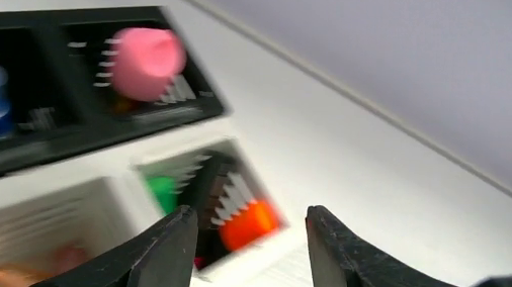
**Question:** is it lined up with the red-pink marker @ (149,57) within 34 mm or not
a: No
b: Yes
**Answer:** a

**Question:** How far past the fingertips, in the pointing direction, is the red-pink marker @ (149,57)?
a: 32 mm
b: 265 mm
c: 131 mm
d: 65 mm
**Answer:** c

